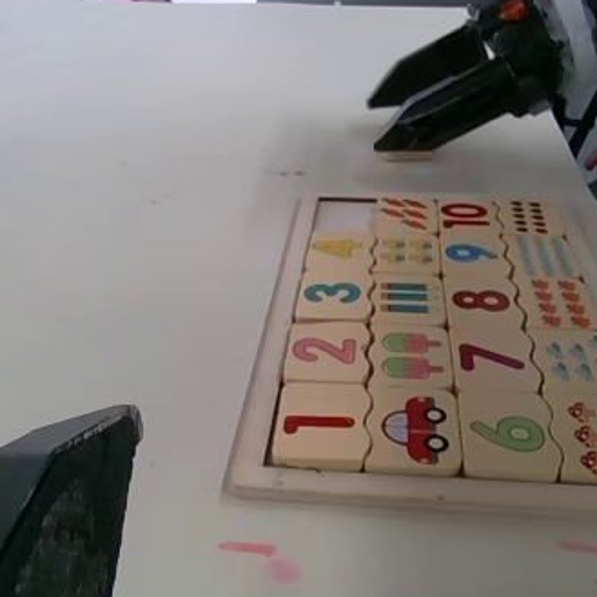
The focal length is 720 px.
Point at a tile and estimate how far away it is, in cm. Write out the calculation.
Location: (322, 434)
Edges: (276, 423), (365, 429)
Apparent span = sqrt((365 - 276)^2 + (429 - 423)^2) = 89 px
Physical span ≈ 2.7 cm
Depth = focal length * physical span / apparent span = 720 * 2.7 / 89 = 21.8 cm
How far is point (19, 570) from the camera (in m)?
0.06
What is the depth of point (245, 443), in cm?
21.7
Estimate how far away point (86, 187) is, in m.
0.37
